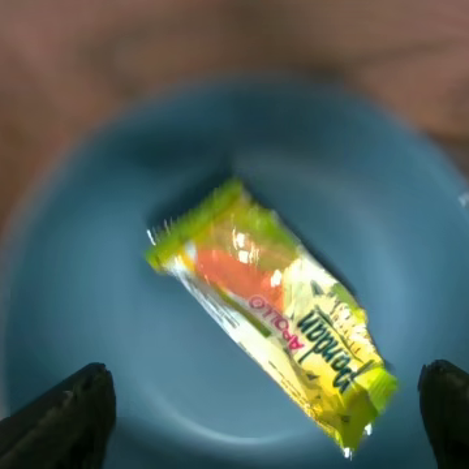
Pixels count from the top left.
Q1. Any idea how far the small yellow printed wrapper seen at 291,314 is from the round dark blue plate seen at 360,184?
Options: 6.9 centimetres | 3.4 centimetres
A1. 6.9 centimetres

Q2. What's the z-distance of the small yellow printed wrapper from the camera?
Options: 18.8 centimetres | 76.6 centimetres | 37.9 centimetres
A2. 18.8 centimetres

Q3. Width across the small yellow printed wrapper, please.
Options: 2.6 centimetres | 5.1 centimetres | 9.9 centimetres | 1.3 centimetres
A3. 5.1 centimetres

